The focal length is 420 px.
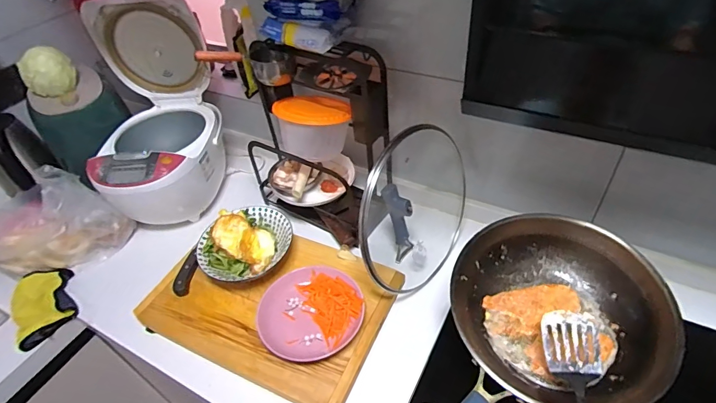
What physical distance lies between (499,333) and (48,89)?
118.5 centimetres

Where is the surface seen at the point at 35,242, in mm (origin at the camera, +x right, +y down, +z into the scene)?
(-732, 92, 955)

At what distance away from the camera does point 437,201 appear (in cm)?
107.4

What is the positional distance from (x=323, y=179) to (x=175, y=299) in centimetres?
42.2

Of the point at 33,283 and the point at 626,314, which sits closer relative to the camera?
the point at 626,314

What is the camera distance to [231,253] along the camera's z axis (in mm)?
895

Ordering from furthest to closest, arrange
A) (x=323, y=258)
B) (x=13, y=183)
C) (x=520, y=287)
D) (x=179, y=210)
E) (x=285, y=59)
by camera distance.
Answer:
(x=13, y=183) > (x=179, y=210) > (x=323, y=258) > (x=285, y=59) > (x=520, y=287)

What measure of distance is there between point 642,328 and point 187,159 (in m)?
0.944

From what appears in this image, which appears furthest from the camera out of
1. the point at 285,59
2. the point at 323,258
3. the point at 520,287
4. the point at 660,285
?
the point at 323,258

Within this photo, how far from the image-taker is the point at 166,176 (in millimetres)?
930

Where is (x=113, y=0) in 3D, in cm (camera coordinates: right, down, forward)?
(-57.4, -47.2, 99.7)

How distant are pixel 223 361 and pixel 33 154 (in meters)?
0.833

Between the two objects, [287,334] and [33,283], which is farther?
[33,283]

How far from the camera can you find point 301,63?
0.862 meters

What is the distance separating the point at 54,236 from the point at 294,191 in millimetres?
567

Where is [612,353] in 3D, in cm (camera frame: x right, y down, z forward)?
(41.1, 24.5, 66.3)

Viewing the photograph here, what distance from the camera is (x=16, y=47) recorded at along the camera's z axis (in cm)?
116.8

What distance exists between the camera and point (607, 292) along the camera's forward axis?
0.718 metres

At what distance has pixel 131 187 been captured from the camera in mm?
931

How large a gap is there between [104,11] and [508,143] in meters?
1.037

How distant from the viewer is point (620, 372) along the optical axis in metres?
0.638

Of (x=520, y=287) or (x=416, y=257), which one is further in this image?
(x=416, y=257)

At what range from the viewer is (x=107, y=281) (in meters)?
1.038
